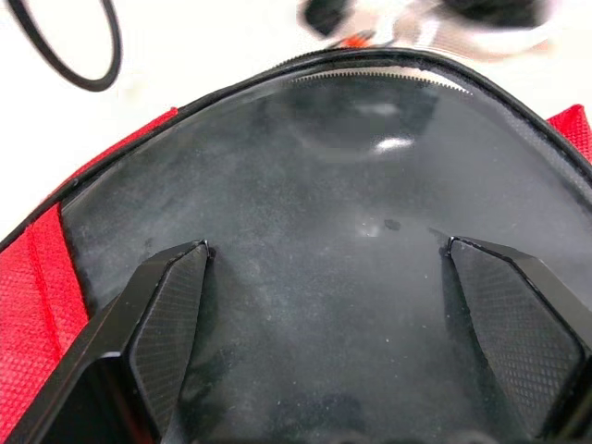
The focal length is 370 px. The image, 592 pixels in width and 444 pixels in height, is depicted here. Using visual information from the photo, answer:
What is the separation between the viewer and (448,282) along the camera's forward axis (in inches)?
3.98

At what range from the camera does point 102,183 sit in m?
0.118

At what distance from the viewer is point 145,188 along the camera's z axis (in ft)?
0.385

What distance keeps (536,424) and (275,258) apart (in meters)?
0.070

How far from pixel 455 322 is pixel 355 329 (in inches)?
1.03

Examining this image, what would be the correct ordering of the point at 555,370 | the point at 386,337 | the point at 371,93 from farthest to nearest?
the point at 371,93, the point at 386,337, the point at 555,370

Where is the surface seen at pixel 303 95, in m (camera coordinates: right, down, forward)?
(0.005, -0.046, 0.133)

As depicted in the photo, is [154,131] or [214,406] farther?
[154,131]

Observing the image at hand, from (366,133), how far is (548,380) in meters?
0.088

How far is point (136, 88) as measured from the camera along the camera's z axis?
0.527 feet

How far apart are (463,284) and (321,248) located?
4.0 cm

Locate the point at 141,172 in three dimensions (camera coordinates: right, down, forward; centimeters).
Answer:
(-4.9, -1.6, 12.0)

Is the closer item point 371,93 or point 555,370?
point 555,370

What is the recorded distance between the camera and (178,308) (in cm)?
8.2

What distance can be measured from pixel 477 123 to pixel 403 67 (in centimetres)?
3.4

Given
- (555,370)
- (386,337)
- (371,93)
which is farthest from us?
(371,93)

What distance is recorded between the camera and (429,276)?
10.2 cm

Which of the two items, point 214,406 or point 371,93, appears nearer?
point 214,406

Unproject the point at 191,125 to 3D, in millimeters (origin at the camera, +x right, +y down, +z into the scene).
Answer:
(-34, -33, 125)

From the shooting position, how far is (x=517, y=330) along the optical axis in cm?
7.3

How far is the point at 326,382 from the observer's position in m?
0.090

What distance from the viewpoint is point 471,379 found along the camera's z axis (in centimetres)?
8.7
